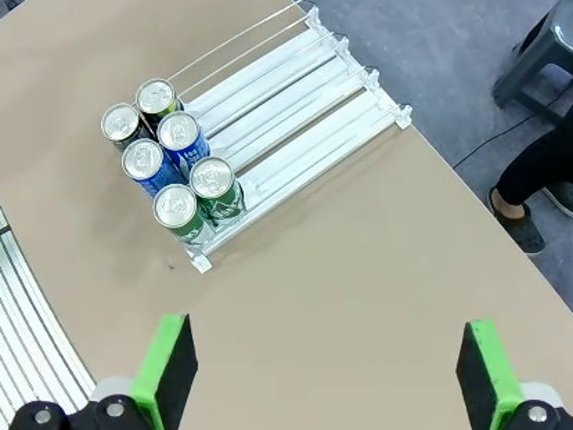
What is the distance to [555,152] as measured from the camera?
3.554 feet

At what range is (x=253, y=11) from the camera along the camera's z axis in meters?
0.791

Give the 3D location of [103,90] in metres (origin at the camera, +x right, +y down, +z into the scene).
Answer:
(-0.305, -0.201, 0.766)

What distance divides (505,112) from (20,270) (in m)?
1.629

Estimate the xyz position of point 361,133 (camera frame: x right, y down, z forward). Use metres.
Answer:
(0.111, -0.120, 0.719)

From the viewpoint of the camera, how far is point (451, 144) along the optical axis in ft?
5.440

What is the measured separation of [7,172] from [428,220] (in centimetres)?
67.2

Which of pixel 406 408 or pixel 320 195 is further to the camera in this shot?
pixel 320 195

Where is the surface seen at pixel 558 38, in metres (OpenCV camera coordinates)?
(0.828, -0.538, 1.293)

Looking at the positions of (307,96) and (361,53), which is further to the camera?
(361,53)

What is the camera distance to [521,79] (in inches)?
59.86

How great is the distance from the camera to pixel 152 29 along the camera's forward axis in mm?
791

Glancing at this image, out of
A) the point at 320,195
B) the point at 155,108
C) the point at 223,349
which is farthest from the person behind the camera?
the point at 320,195

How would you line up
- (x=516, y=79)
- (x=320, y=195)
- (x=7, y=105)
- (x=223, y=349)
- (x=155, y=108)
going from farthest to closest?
(x=516, y=79) → (x=7, y=105) → (x=320, y=195) → (x=223, y=349) → (x=155, y=108)

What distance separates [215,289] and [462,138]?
1.275 metres

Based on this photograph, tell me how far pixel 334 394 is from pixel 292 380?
5.8 cm

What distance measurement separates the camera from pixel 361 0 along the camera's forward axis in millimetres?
1813

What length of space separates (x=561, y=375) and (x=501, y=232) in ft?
0.767

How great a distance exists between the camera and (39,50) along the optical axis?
79.4 centimetres

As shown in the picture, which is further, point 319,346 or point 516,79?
point 516,79

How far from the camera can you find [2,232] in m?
0.818

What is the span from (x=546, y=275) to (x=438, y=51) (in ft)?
3.027

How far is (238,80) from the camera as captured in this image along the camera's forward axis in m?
0.752
